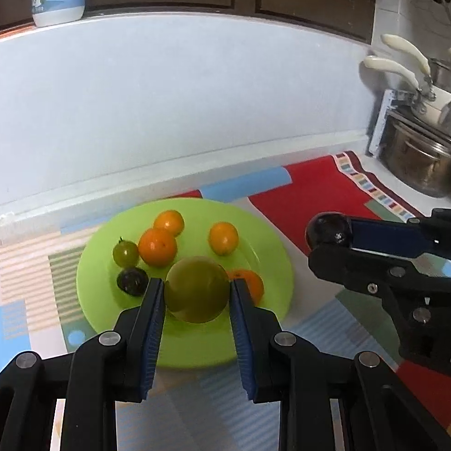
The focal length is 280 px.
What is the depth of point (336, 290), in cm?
27.2
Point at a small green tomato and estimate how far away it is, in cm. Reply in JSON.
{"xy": [125, 253], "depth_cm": 27.4}
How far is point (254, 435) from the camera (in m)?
0.162
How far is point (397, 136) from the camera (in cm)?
45.6
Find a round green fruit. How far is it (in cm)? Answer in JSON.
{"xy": [197, 290], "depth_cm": 10.8}
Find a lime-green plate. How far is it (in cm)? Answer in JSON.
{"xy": [274, 261], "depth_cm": 28.5}
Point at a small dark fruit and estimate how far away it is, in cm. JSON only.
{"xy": [131, 281], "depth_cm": 24.7}
